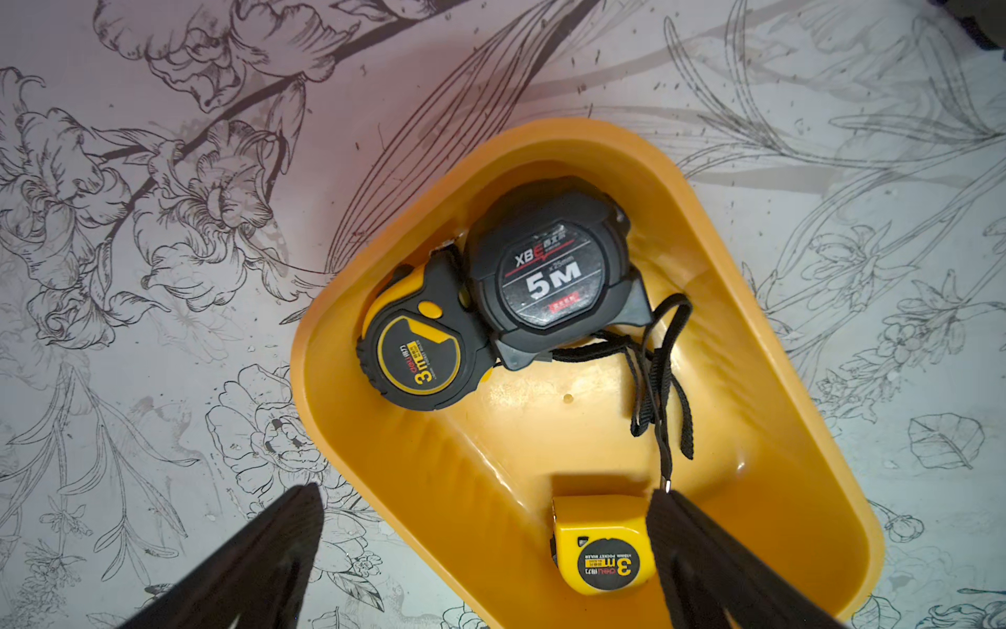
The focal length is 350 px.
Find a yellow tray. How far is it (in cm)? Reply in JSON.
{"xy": [462, 473], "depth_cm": 20.2}
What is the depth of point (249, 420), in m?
0.225
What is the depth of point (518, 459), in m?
0.215
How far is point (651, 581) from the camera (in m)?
0.213
